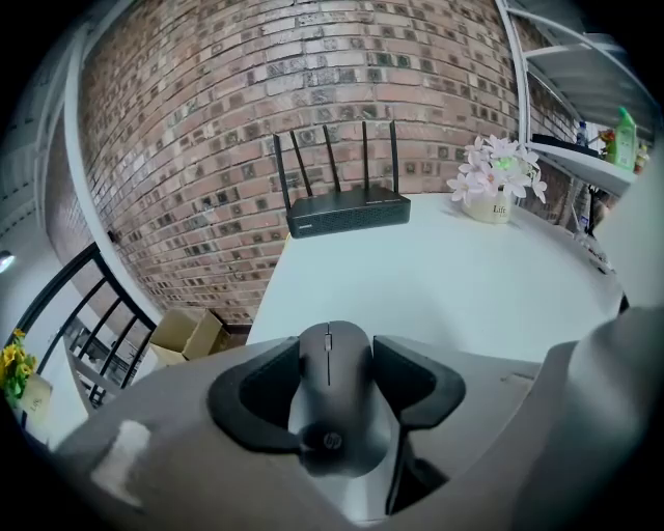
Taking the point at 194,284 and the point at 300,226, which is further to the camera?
the point at 194,284

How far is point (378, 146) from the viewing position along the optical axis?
411 millimetres

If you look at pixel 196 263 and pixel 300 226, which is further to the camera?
pixel 196 263

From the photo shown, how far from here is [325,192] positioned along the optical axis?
0.490 m

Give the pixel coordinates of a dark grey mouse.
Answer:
(330, 415)

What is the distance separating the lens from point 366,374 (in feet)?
0.286

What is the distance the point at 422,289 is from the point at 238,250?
67.3cm

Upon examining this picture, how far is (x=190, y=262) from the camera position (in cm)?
62.3

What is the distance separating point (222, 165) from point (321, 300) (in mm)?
568

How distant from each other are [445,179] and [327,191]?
0.432m

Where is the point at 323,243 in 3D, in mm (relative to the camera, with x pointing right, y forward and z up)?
(-21, 272, 30)

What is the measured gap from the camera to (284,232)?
0.565m

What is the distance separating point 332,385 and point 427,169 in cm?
62.1

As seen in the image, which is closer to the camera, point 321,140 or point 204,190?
point 321,140

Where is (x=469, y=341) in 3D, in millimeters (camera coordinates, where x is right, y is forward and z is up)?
(119, 105, -73)

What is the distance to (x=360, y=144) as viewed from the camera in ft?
1.341

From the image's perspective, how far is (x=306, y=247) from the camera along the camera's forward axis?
26.6 cm

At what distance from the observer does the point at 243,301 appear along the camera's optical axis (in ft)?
2.545
